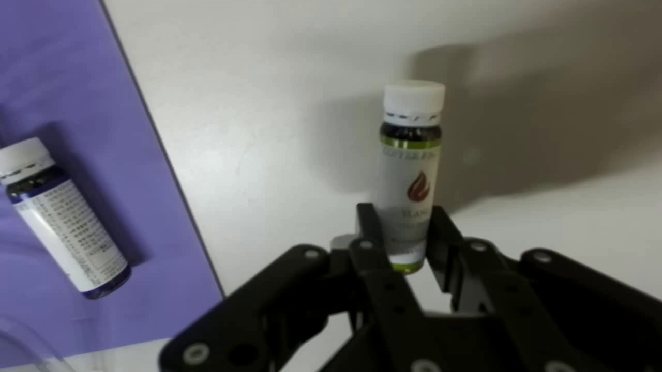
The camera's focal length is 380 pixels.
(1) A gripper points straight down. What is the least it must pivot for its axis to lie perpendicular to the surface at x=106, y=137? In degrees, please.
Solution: 1
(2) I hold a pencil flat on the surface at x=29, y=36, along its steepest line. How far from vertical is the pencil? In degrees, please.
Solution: 90
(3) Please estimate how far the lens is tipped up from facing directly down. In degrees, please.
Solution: 23
